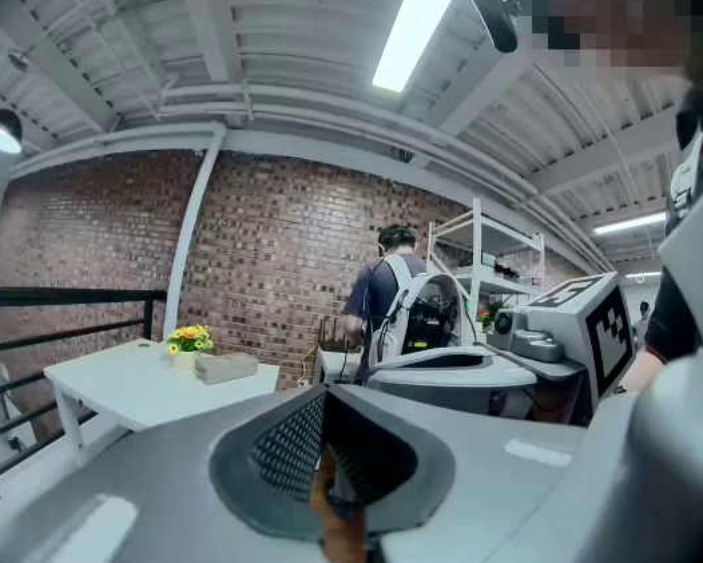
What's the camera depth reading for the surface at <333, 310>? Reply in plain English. The estimated depth of the surface at <333, 310> from the camera is 1.67 m.
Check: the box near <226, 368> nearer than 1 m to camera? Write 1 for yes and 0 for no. 1
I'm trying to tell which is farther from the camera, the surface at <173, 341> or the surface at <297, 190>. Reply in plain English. Comparing how far the surface at <173, 341> and the surface at <297, 190> are from the camera, the farther is the surface at <297, 190>.
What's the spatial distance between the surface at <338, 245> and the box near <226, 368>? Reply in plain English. Going straight from the surface at <338, 245> to the box near <226, 368> covers 1.31 m.
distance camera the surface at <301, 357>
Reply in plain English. The image puts the surface at <301, 357> at a depth of 1.57 m.
